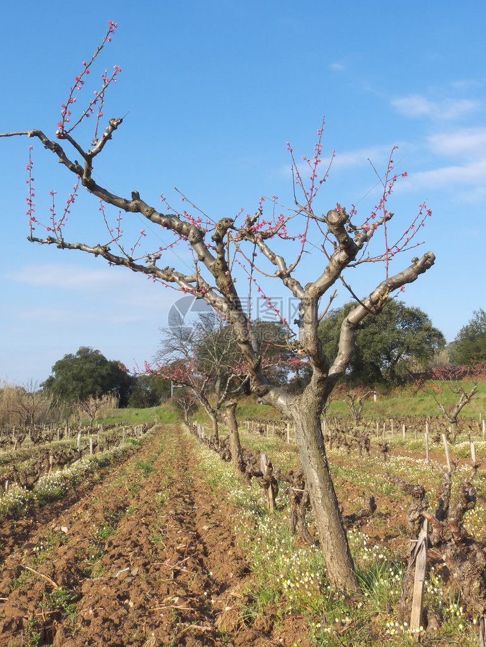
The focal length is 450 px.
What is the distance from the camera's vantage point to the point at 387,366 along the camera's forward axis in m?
49.8

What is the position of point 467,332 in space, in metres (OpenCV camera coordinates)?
(24.77, 0.97, 50.09)

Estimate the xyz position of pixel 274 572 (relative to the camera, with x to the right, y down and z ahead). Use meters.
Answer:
(0.38, 2.99, 5.47)

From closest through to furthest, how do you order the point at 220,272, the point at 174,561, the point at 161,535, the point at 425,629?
the point at 425,629, the point at 220,272, the point at 174,561, the point at 161,535

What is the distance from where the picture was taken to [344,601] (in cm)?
464

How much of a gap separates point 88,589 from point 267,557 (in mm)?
2333

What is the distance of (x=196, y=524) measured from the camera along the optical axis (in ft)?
28.4

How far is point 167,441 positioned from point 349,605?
86.5 ft

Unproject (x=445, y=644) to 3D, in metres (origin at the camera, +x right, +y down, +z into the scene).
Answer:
(1.72, 2.73, 3.89)

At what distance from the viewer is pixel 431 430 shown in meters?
29.9

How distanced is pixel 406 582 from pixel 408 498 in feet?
20.6

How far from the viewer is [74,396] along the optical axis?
211 feet

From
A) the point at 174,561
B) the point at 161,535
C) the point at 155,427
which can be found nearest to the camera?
the point at 174,561

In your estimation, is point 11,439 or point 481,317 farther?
point 481,317

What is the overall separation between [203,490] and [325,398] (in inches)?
321

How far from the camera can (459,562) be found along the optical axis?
371 centimetres

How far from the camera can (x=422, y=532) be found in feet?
14.0

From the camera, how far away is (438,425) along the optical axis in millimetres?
29067

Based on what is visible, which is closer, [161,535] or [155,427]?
[161,535]

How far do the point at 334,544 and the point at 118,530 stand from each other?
517 cm

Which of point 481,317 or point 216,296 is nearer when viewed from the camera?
point 216,296

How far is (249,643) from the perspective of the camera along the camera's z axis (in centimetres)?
437

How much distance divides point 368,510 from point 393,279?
3791 mm
